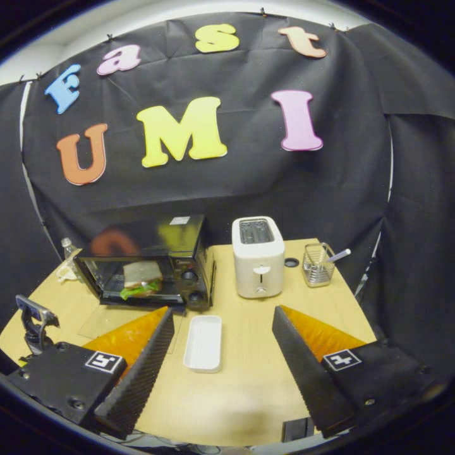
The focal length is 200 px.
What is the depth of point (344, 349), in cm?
7.0
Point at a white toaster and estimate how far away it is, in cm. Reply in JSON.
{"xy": [258, 247], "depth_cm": 45.9}
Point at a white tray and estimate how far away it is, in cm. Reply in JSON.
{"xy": [202, 351], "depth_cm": 36.3}
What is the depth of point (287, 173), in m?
0.73
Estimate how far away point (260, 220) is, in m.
0.59
